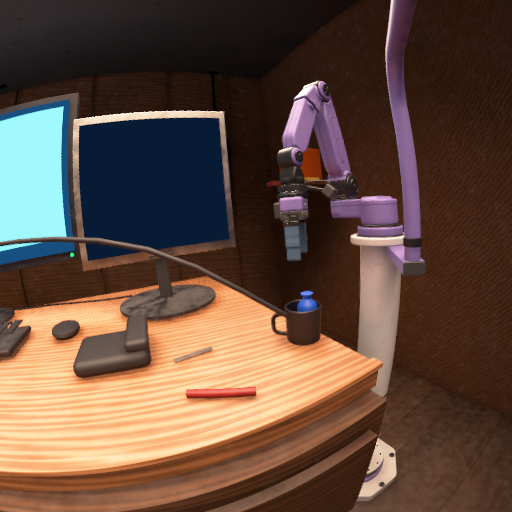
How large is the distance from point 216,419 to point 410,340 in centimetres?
145.5

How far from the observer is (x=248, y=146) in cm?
244.7

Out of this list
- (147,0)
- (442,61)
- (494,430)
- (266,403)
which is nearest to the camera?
(266,403)

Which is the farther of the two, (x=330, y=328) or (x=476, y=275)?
(x=330, y=328)

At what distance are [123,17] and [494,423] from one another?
10.696 feet

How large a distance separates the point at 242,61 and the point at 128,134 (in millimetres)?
1851

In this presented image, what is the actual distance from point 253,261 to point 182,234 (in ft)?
5.489

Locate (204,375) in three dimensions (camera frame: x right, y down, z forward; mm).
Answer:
(-109, 254, 509)

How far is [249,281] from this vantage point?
2618 mm

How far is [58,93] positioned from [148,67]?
34.67 inches

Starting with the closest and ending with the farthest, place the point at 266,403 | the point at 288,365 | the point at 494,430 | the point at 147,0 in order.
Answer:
the point at 266,403, the point at 288,365, the point at 494,430, the point at 147,0

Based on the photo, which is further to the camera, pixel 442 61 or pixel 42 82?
pixel 42 82

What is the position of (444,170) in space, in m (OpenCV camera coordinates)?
(0.956, -0.433, 1.038)

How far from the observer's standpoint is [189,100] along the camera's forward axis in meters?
2.125

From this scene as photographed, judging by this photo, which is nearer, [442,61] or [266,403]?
[266,403]

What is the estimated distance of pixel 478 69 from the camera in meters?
0.680

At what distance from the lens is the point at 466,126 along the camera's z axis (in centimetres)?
85.7

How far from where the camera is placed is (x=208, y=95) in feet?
7.205

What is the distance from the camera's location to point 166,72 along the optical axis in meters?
1.951

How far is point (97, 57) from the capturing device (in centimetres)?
143.3

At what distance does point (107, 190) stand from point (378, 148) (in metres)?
1.470

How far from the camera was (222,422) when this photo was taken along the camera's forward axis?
36.7 centimetres

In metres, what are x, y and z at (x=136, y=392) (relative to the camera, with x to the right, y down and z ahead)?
(-0.242, 0.277, 0.443)
